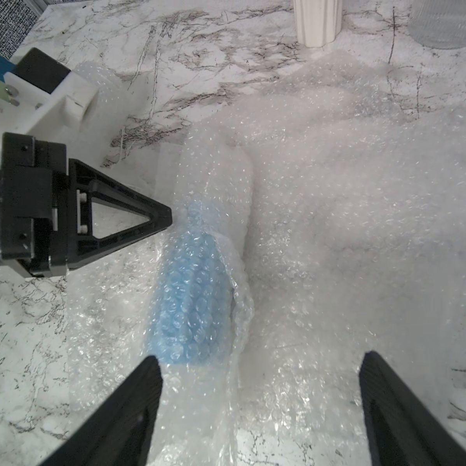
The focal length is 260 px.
* **TCP to the bubble wrap near (352,226) along tool axis:** 168 millimeters
* **the blue vase near (191,290) depth along approach from the fingertips:** 97 millimeters
* **the bubble wrap near (352,226) horizontal offset from tool tip:** 98 millimeters right
